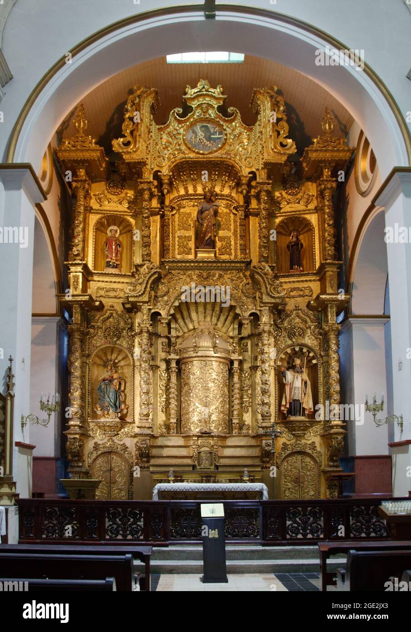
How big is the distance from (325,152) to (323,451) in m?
7.37

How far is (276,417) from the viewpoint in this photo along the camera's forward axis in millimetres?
17406

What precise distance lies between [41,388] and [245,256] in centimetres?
606

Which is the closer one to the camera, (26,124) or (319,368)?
(26,124)

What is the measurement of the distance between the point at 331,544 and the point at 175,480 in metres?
8.47

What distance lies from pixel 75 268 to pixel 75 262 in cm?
17

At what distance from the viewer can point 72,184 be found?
18.3 m

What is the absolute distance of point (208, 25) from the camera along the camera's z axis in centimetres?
1326

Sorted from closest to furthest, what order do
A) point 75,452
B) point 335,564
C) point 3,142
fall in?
point 335,564 < point 3,142 < point 75,452

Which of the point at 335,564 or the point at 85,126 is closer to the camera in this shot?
the point at 335,564

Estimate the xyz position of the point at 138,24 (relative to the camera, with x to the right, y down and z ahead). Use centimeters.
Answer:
(-122, -534, 1305)

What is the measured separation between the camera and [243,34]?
13500 millimetres

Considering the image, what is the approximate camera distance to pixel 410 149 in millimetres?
12305

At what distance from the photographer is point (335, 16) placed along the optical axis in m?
13.1

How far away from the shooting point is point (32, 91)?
12578 millimetres

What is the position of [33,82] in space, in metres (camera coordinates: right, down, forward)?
(-3.05, -4.15, 12.63)

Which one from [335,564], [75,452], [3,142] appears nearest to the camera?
[335,564]

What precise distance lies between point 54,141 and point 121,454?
7.97 meters

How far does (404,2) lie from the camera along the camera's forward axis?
515 inches

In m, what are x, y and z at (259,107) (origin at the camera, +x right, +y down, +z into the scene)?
(1.40, -5.37, 18.38)

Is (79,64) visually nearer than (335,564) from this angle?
No

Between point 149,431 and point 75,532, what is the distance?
5.83m

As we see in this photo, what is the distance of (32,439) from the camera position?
1681cm
